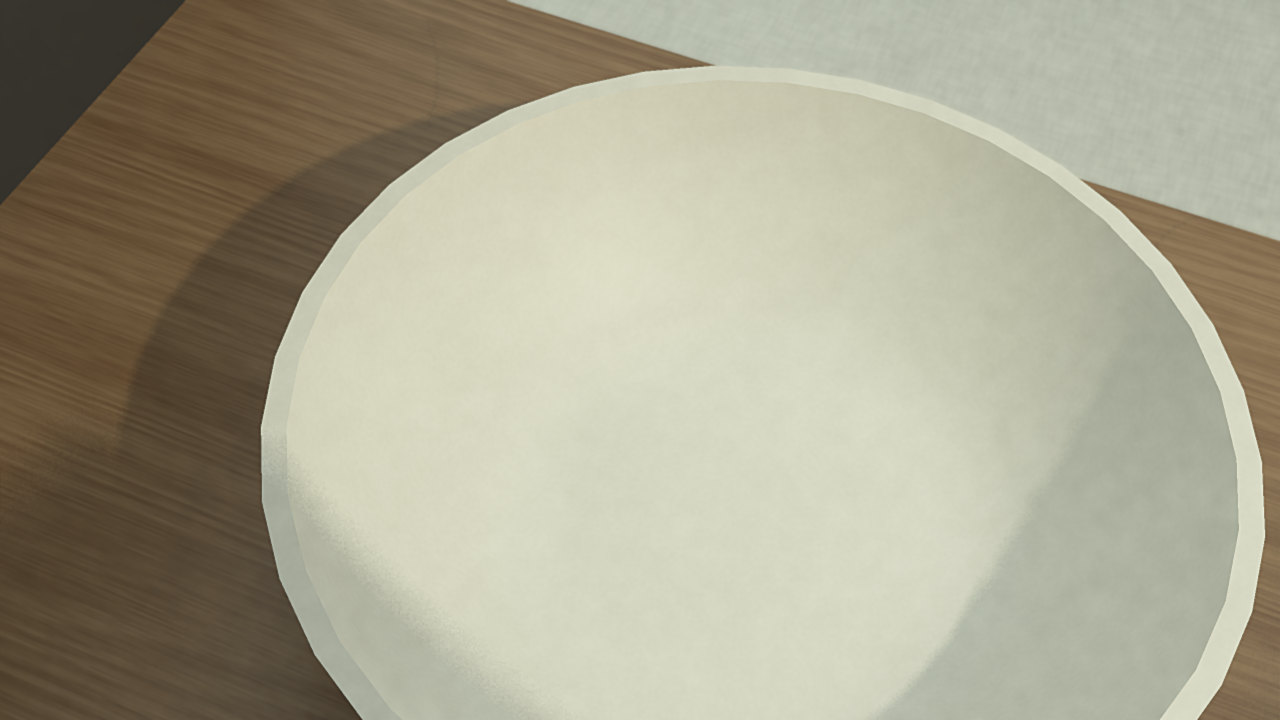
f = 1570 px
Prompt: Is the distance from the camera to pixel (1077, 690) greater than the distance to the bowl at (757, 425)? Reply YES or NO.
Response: NO

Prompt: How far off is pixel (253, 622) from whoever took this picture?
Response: Roughly 21 centimeters

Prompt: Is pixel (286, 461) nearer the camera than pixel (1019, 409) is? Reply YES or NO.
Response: YES

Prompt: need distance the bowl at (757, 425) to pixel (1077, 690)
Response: Roughly 6 centimeters

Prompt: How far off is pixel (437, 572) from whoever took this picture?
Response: Roughly 20 centimeters

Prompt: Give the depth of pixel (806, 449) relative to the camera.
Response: Roughly 22 centimeters

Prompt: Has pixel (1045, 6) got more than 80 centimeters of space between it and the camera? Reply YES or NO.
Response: YES

